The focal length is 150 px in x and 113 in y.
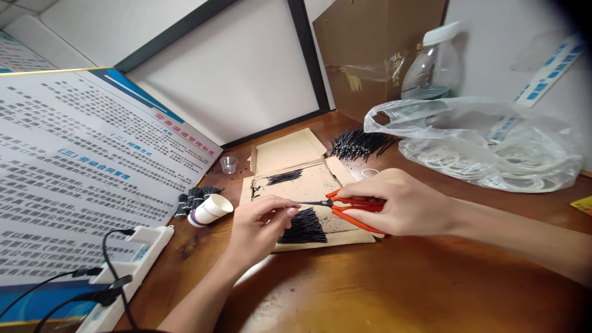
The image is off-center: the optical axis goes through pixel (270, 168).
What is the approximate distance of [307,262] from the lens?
224 mm

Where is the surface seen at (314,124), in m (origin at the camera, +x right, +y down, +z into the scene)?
(0.194, -0.256, 0.657)

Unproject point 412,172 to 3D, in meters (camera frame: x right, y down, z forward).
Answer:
(0.263, 0.008, 0.277)

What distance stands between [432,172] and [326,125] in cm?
47.7

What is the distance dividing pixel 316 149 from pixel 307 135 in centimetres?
11.8

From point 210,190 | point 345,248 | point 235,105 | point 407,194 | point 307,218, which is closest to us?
point 407,194

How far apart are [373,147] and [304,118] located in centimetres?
38.8

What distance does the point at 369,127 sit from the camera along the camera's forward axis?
0.271 m

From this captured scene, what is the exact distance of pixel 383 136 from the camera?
1.216 ft

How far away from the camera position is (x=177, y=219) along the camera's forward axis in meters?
0.441

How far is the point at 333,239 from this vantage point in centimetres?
22.6

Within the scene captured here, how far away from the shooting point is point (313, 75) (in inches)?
20.77

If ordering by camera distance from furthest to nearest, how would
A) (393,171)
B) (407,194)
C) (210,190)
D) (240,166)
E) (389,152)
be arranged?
(240,166)
(210,190)
(389,152)
(393,171)
(407,194)

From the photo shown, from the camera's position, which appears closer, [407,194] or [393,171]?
[407,194]

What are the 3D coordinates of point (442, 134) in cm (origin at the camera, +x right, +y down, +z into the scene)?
(25.0, -6.6, 21.7)

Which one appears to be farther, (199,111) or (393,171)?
(199,111)

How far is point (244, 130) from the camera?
68.5 centimetres

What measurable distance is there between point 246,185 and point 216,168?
0.845ft

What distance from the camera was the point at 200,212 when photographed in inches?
13.25

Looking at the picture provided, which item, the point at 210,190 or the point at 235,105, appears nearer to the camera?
the point at 210,190

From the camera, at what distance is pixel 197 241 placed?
33.8 cm

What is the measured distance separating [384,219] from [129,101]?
72.2 cm

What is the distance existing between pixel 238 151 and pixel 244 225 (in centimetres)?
54.0
